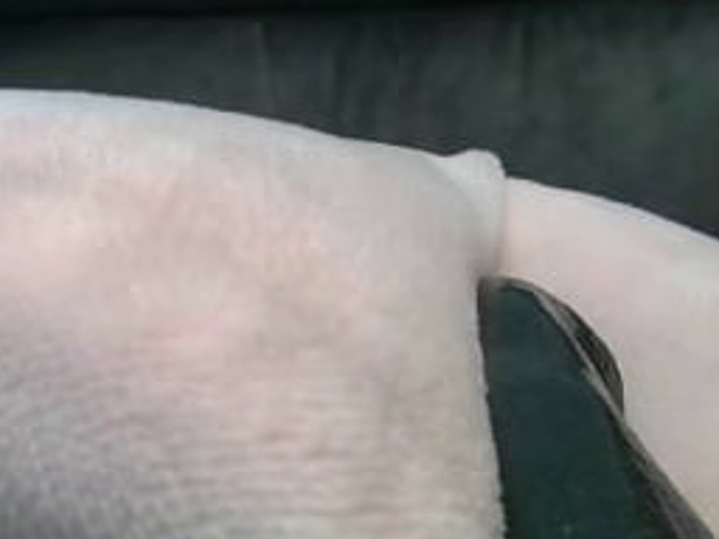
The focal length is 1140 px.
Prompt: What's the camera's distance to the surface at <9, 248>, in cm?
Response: About 5.8 cm

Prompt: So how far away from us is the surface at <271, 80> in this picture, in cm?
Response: About 72.5 cm

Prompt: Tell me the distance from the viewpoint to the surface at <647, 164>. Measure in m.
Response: About 0.695 m

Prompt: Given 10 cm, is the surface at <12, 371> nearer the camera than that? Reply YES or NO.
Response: YES

